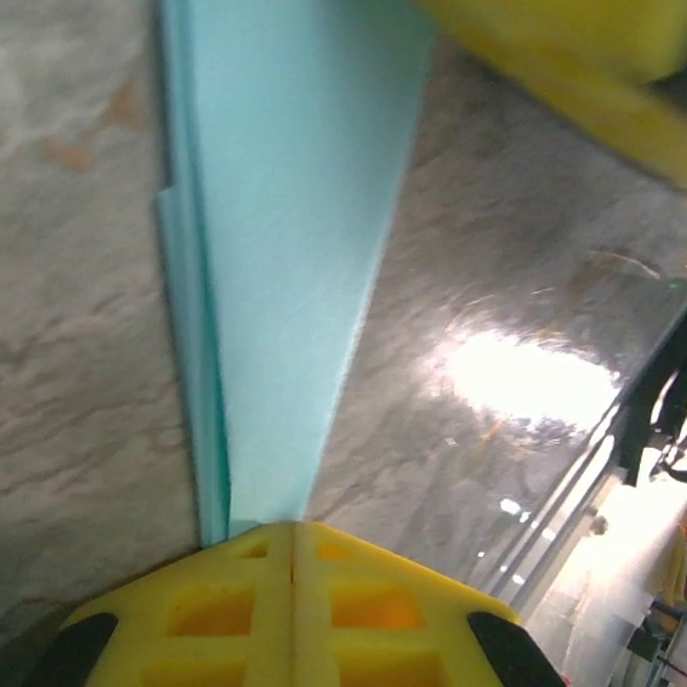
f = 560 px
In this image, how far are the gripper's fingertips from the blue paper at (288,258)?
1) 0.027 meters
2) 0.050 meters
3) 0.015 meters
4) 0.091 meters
2)
